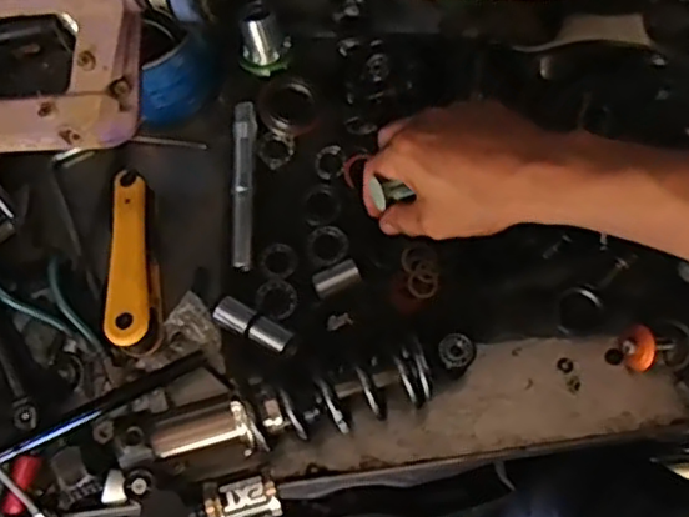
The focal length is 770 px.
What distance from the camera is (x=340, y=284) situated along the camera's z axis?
537 mm

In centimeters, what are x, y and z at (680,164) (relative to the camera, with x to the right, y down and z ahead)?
(18.1, -5.1, 41.9)

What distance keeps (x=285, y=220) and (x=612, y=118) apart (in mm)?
253

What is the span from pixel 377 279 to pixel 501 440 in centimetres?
13.8

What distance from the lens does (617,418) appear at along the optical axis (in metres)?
0.507

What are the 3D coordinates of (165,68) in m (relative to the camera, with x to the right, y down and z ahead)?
(-0.129, -0.137, 0.554)

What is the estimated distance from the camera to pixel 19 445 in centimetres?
49.1

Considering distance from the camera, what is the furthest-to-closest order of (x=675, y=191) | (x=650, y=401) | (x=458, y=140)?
(x=650, y=401) > (x=458, y=140) > (x=675, y=191)

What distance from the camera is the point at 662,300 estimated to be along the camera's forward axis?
0.524m

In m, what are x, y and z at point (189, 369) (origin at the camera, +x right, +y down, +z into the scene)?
(-0.108, 0.076, 0.533)

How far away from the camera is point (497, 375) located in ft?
1.734

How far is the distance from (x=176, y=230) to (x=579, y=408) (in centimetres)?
31.0

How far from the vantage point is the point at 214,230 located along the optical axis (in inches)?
22.36

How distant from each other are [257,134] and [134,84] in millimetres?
322

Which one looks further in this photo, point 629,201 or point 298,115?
point 298,115

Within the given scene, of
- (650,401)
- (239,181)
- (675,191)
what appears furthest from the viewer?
(239,181)

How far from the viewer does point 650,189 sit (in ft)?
1.341

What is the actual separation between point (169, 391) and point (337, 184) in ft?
0.630

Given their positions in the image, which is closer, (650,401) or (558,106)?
(650,401)

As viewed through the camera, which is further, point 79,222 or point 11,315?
point 79,222

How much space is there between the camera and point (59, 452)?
489 mm

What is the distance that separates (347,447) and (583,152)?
0.242 metres

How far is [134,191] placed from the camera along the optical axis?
548 mm
